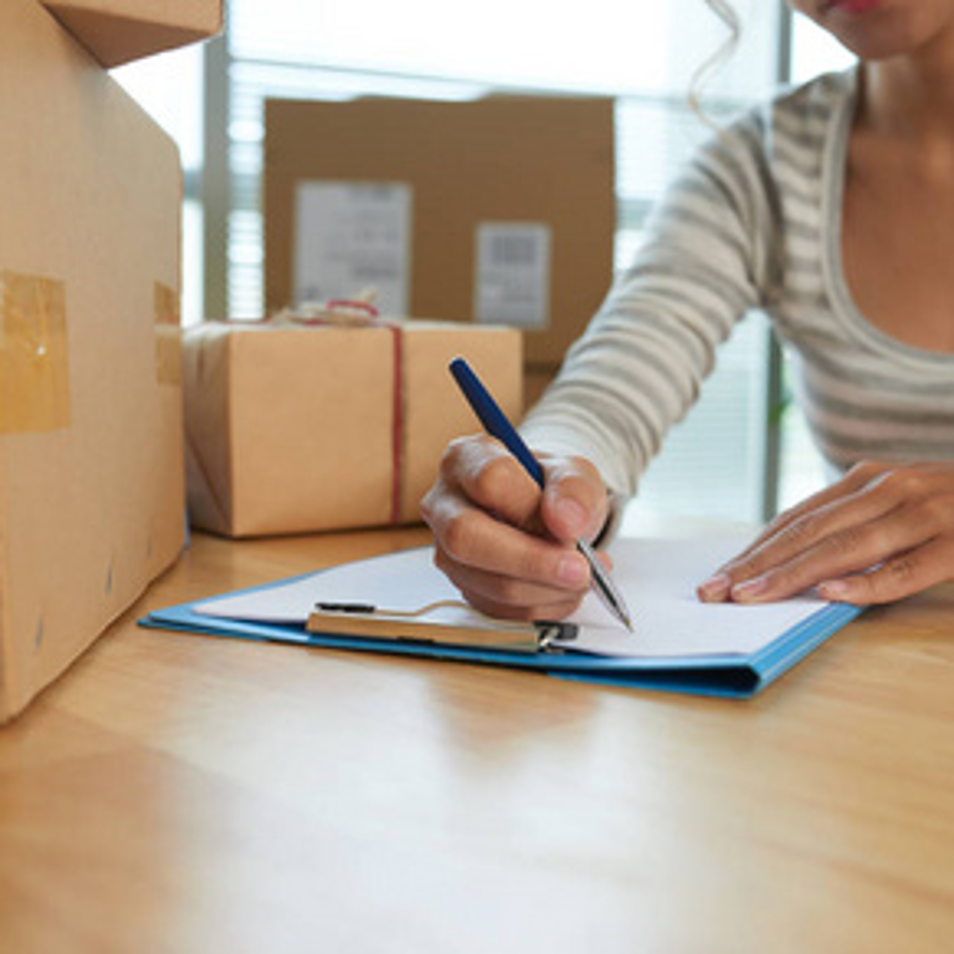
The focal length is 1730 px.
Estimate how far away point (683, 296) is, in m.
1.102
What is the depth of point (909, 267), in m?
1.098
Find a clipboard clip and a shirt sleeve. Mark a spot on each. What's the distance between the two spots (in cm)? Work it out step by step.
Clipboard clip: pixel (437, 627), depth ≈ 67.2 cm
Shirt sleeve: pixel (667, 313), depth ≈ 109.2 cm
Offset in the image plane ≈ 22.3 cm
Depth offset = 109.2 - 67.2 = 42.0 cm
Straight-line distance = √(offset in the image plane² + depth offset²) = √(22.3² + 42.0²) = 47.6 cm
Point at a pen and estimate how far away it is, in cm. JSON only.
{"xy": [536, 473], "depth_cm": 72.4}
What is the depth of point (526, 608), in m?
0.682
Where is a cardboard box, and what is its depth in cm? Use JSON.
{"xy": [447, 211], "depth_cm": 129.6}
